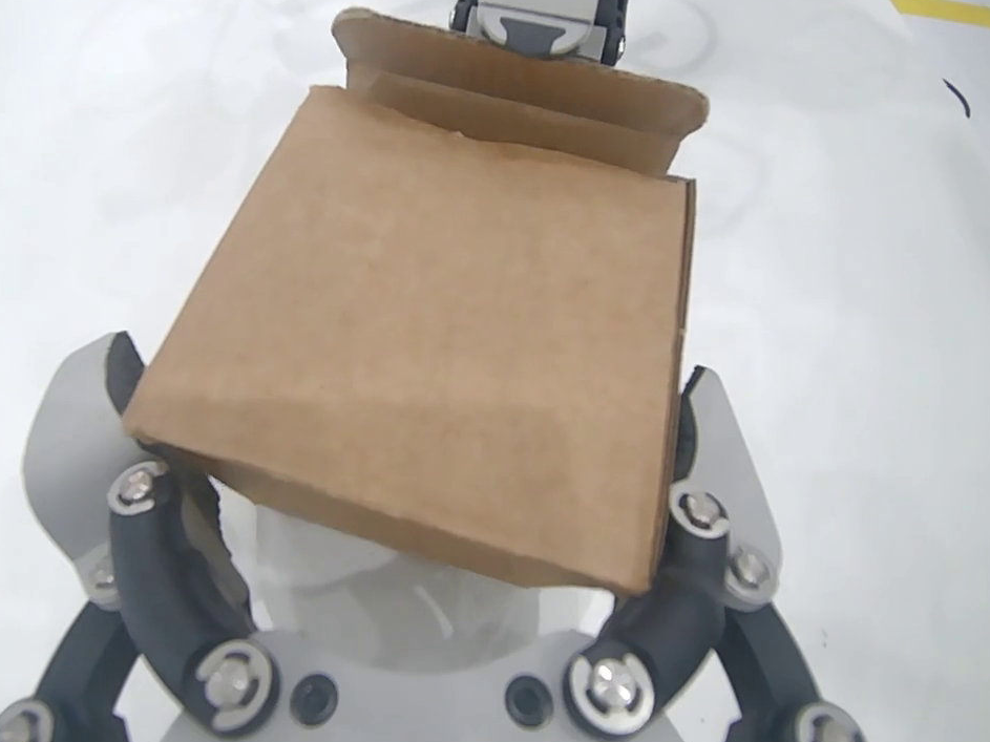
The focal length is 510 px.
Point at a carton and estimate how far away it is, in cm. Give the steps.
Position in the image: (438, 331)
Edge pixels: (221, 240), (680, 355)
Span in pixels = sqrt((680 - 221)**2 + (355 - 240)**2) = 473 px
Physical span ~ 8.1 cm
Depth = focal length * physical span / span in pixels = 510 * 8.1 / 473 = 8.7 cm
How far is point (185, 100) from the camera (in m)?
0.21
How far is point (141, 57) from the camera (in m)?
0.22
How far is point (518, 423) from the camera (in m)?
0.08
